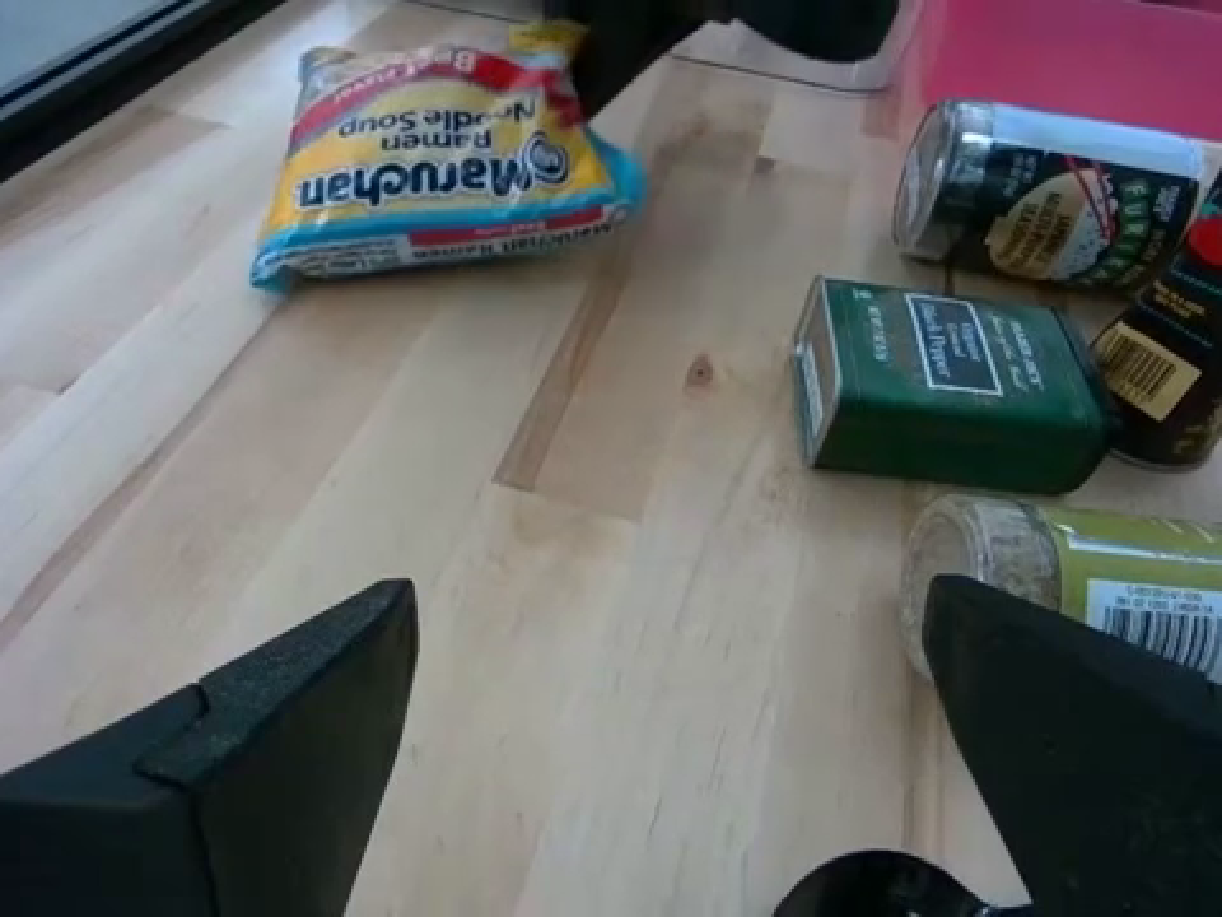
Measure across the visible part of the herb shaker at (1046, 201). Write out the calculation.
True span ≈ 5.7 cm
Edges: (1034, 280), (1061, 116)
Span in pixels = sqrt((1061 - 1034)^2 + (280 - 116)^2) = 166 px
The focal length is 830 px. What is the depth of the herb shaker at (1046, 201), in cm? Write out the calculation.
Distance from the camera = focal length * true span / span in pixels = 830 * 5.7 / 166 = 28.5 cm
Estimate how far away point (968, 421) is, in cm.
22.6
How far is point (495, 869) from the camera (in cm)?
16.7
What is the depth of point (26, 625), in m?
0.193
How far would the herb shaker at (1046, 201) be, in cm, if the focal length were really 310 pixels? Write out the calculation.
Distance from the camera = focal length * true span / span in pixels = 310 * 5.7 / 166 = 10.6 cm
